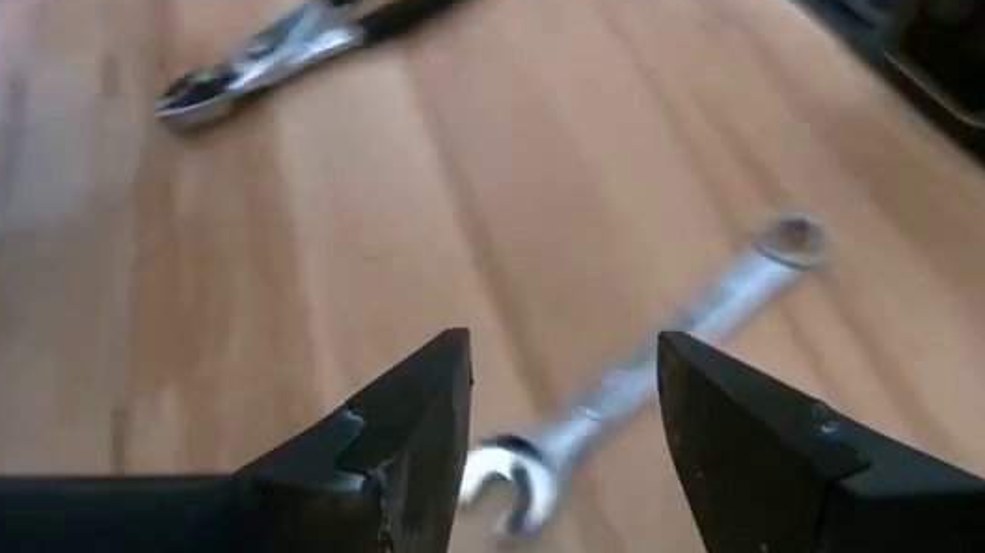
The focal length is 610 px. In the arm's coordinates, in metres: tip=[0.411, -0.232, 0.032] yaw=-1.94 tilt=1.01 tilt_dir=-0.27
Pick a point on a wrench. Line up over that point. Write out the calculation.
Wrench: pixel (531, 460)
Going straight down, the gripper lands at: (585, 430)
Offset right in the picture ≈ -0.012 m
Offset up in the picture ≈ -0.007 m
Picture right, in the arm's axes = (cos(yaw), sin(yaw)) = (cos(-1.94), sin(-1.94)) = (-0.361, -0.933)
Picture up, in the arm's axes = (-sin(yaw), cos(yaw)) = (0.933, -0.361)
Move = offset right × picture right + offset up × picture up = -0.012 × (-0.361, -0.933) + (-0.007) × (0.933, -0.361) = (-0.002, 0.014) m
New position = tip + move = (0.411, -0.232) + (-0.002, 0.014) = (0.409, -0.218) m
Length of the move = √((-0.002)² + 0.014²) = 0.014 m
Lined up before the move (within 0.02 m)? 0.014 < 0.02, so yes
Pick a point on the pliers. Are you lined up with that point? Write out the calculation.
Pliers: pixel (315, 34)
Going straight down, the gripper lands at: (585, 430)
Offset right in the picture ≈ -0.092 m
Offset up in the picture ≈ 0.154 m
Picture right, in the arm's axes = (cos(yaw), sin(yaw)) = (cos(-1.94), sin(-1.94)) = (-0.361, -0.933)
Picture up, in the arm's axes = (-sin(yaw), cos(yaw)) = (0.933, -0.361)
Move = offset right × picture right + offset up × picture up = -0.092 × (-0.361, -0.933) + 0.154 × (0.933, -0.361) = (0.177, 0.030) m
New position = tip + move = (0.411, -0.232) + (0.177, 0.030) = (0.588, -0.202) m
Length of the move = √(0.177² + 0.030²) = 0.180 m
Lined up (within 0.02 m)? 0.180 ≥ 0.02, so no
